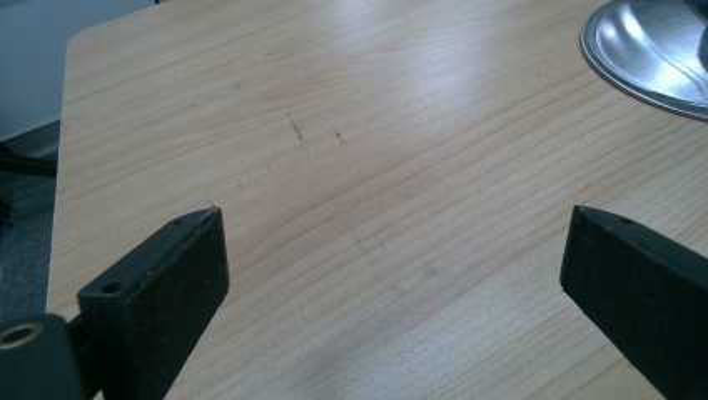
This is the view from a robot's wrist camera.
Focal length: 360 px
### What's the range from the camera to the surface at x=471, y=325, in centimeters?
14.2 cm

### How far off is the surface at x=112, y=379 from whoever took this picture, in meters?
0.061 m

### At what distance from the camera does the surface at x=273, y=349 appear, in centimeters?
14.9 cm

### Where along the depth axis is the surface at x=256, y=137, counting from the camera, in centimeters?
22.9 cm

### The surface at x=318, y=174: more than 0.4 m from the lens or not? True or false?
False

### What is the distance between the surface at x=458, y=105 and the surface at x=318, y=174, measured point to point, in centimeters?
9.4 cm

